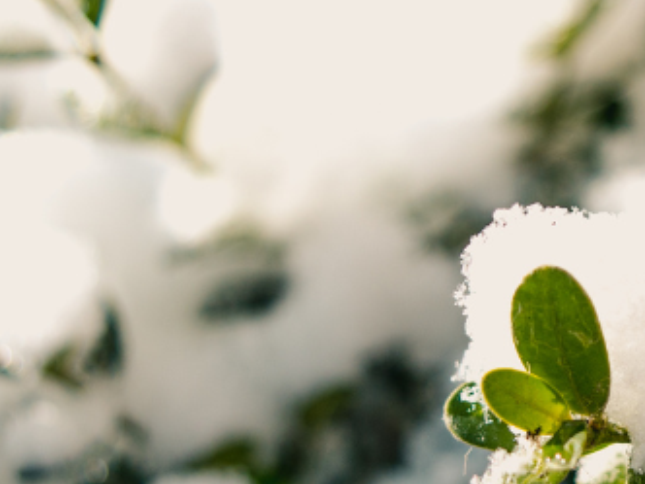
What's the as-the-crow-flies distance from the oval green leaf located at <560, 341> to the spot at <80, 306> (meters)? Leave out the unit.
0.133

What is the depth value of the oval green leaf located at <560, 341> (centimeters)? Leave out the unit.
20.6

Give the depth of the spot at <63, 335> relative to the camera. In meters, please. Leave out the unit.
0.305

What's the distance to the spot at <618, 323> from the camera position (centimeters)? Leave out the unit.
21.2

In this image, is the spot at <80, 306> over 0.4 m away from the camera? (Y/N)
N

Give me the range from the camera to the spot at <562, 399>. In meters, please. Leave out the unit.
0.208

